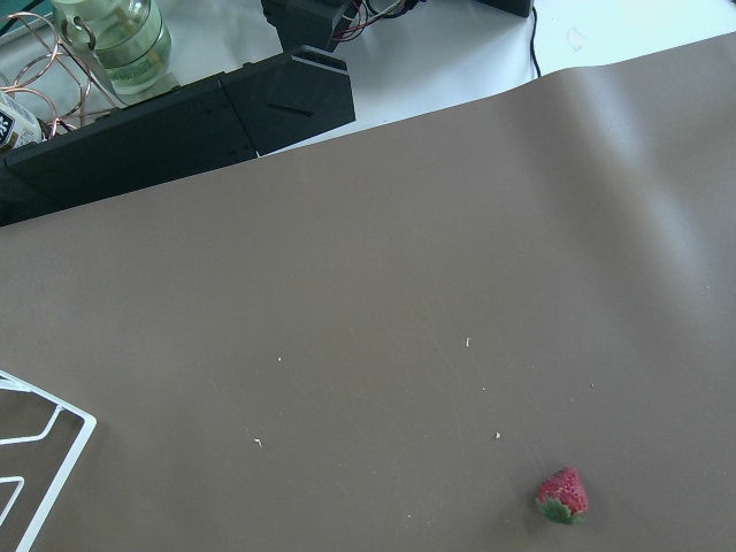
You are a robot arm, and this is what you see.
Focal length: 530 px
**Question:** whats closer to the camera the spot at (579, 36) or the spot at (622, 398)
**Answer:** the spot at (622, 398)

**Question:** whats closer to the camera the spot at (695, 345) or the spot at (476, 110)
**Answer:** the spot at (695, 345)

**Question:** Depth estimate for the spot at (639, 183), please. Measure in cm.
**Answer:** approximately 43.8 cm

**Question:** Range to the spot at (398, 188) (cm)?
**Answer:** approximately 44.9 cm

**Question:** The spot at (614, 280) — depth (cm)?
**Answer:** approximately 41.8 cm

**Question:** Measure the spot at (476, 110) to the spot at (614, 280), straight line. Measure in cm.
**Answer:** approximately 18.3 cm

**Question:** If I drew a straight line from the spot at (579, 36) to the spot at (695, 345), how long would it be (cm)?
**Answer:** approximately 37.9 cm

